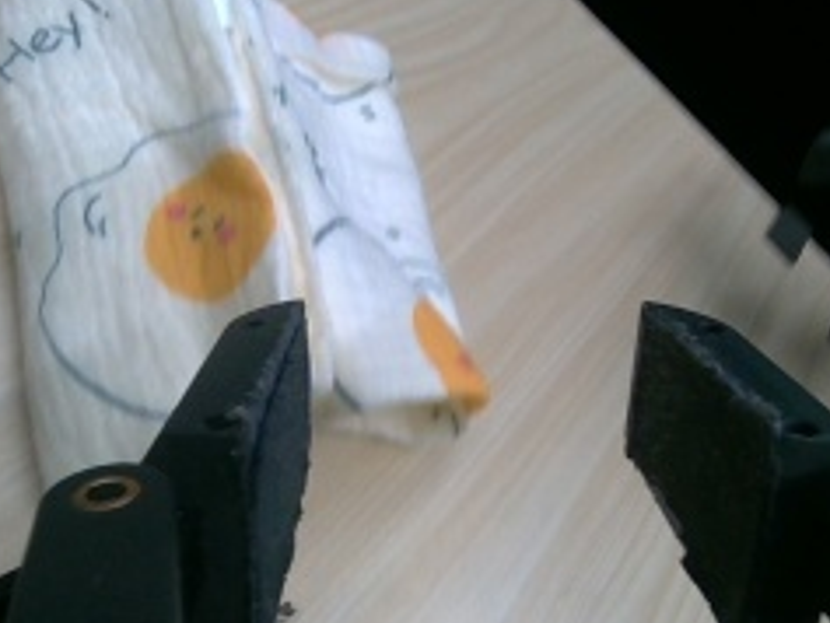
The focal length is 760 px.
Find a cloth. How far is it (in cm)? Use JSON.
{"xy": [208, 166], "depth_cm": 18.2}
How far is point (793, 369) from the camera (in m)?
0.346
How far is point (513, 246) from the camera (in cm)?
28.6
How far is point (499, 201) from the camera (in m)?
0.297
